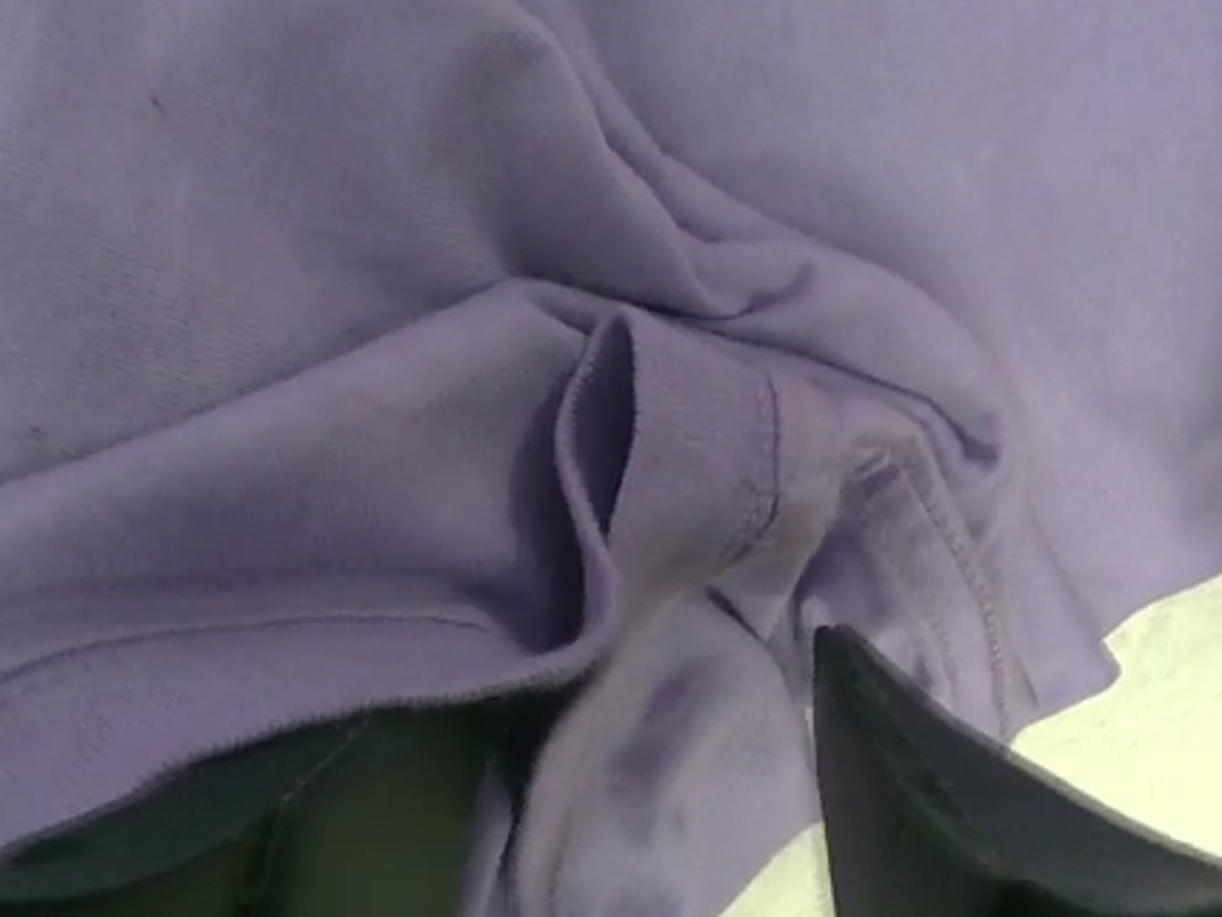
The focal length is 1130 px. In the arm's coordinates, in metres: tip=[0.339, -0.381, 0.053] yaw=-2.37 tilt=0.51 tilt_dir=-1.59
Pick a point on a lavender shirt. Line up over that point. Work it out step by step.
Lavender shirt: pixel (635, 161)
Where the gripper would land: (647, 644)
Error right in the image: about 0.007 m
Error up in the image: about 0.057 m
Image right, in the arm's axes = (cos(yaw), sin(yaw)) = (cos(-2.37), sin(-2.37)) = (-0.717, -0.697)
Image up, in the arm's axes = (-sin(yaw), cos(yaw)) = (0.697, -0.717)
Move = error right * image right + error up * image up = 0.007 * (-0.717, -0.697) + 0.057 * (0.697, -0.717) = (0.035, -0.046) m
New position = tip + move = (0.339, -0.381) + (0.035, -0.046) = (0.374, -0.427) m
Length of the move = sqrt(0.035^2 + (-0.046)^2) = 0.058 m
Already lined up (within 0.02 m)? 0.058 >= 0.02, so no
